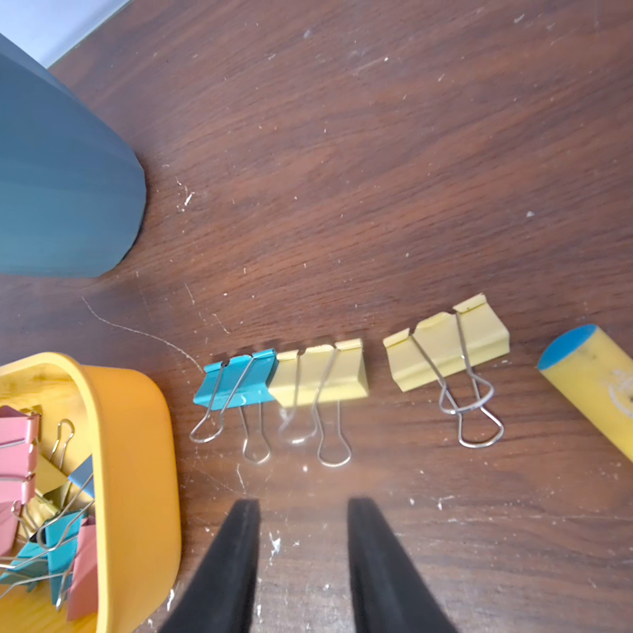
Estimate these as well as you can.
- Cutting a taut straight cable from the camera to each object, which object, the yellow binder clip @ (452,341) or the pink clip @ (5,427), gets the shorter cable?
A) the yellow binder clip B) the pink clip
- A) the yellow binder clip
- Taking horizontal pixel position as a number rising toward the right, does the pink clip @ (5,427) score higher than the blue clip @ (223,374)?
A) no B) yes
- A) no
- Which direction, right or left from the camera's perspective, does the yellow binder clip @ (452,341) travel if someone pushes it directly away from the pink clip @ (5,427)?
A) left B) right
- B) right
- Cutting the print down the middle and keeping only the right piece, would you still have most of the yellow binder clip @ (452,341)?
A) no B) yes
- B) yes
